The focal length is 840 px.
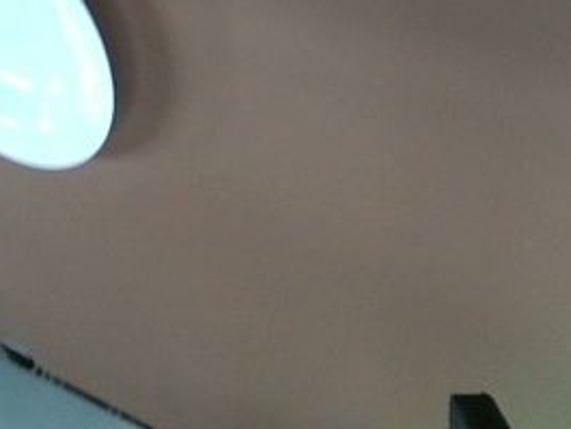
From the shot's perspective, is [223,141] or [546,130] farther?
[223,141]

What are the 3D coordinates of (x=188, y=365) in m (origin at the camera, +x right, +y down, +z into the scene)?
(-0.087, 0.133, 0.765)

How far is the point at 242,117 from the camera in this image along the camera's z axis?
0.515 metres

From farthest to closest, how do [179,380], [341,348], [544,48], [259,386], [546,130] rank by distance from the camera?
[179,380]
[259,386]
[341,348]
[546,130]
[544,48]

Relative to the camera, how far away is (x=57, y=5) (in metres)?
0.483

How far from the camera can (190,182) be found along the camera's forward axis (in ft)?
1.916

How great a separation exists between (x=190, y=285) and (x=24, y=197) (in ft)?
0.555

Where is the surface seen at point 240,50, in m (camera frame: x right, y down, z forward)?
(-0.026, -0.095, 0.477)

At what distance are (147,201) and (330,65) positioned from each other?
228 mm

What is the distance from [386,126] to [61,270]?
0.418 m

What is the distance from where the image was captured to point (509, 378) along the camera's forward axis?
553 millimetres

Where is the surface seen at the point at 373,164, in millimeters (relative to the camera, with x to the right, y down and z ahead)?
(51, -29, 485)

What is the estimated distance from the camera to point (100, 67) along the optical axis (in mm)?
496

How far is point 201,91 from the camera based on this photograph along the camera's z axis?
0.516 metres

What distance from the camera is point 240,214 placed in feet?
1.902

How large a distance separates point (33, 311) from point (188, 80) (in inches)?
17.11

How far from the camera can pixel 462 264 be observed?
1.653 feet

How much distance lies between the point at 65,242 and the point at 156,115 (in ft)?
0.739

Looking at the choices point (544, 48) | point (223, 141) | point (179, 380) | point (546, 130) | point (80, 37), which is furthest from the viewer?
point (179, 380)

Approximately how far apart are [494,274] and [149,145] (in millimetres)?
246

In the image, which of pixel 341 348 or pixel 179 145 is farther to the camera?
pixel 341 348

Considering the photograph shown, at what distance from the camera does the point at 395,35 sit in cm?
41.7

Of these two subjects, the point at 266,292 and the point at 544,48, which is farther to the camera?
the point at 266,292
